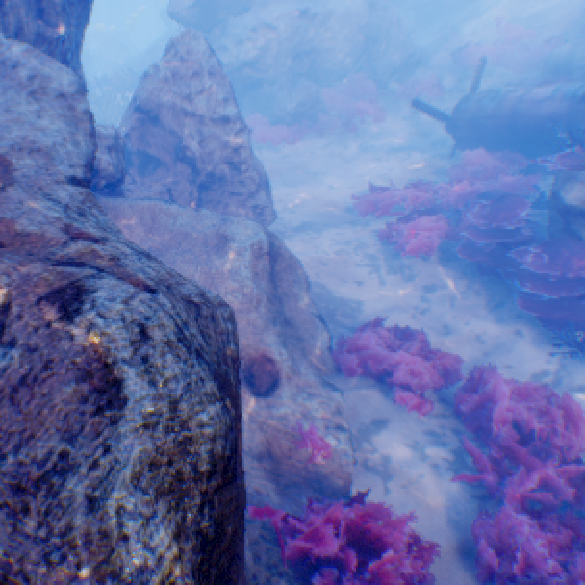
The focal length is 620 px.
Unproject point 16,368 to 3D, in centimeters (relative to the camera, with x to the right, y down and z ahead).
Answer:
(-120, 33, 252)

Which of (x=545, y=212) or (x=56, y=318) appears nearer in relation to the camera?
(x=56, y=318)

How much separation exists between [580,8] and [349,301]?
49.8 feet

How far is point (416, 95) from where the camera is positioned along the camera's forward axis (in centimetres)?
2087

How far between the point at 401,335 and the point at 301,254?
2940 mm

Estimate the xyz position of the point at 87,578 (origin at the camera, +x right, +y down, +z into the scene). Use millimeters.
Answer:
(-716, 976, 2095)

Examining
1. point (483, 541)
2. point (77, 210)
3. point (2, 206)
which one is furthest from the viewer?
point (483, 541)

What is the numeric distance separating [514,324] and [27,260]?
856cm

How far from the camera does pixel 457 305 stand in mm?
10686

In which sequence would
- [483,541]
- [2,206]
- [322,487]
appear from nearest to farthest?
[2,206]
[483,541]
[322,487]

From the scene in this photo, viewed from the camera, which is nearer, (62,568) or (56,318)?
(62,568)

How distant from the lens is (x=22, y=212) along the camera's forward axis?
3.75 metres

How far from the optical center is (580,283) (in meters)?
9.77

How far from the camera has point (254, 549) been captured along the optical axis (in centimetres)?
450

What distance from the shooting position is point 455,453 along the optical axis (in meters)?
7.31

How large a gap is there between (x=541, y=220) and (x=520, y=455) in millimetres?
6597

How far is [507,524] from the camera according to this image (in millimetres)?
5794

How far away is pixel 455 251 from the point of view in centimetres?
1108

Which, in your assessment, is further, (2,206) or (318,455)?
(318,455)

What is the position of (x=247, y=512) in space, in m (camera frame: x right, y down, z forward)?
(-0.41, 1.73, 5.05)

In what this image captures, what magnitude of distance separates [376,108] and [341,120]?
3.49 feet

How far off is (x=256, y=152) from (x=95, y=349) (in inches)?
608

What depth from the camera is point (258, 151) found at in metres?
17.5
